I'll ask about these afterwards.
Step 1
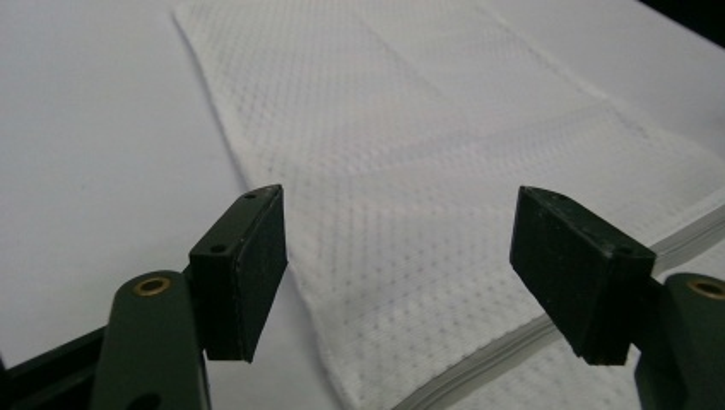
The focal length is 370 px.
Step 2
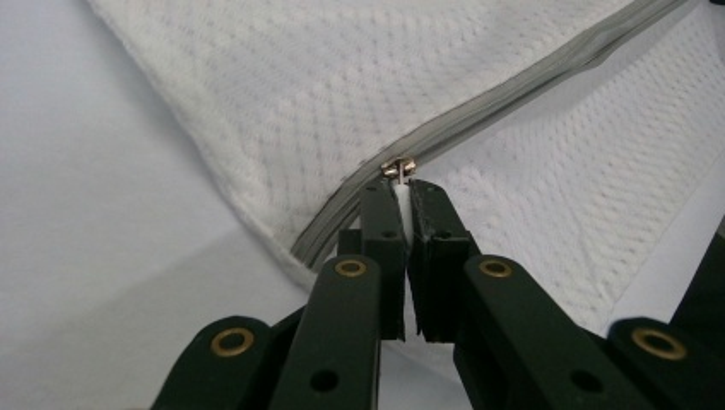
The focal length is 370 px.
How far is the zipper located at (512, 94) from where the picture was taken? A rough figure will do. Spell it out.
one hundred sixty millimetres
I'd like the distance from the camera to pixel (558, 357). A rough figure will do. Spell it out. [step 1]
one hundred fifty-five millimetres
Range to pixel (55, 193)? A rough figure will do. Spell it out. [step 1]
one hundred sixty-five millimetres
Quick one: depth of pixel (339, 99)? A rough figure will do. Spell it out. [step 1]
two hundred thirty-nine millimetres
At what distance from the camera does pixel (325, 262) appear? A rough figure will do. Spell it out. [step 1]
one hundred sixty-one millimetres
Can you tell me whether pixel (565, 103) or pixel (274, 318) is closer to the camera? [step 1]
pixel (274, 318)
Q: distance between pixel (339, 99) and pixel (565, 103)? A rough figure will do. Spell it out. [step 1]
one hundred seventy-eight millimetres
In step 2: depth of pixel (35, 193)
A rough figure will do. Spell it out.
one hundred four millimetres
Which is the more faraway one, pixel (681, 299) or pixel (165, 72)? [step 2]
pixel (681, 299)
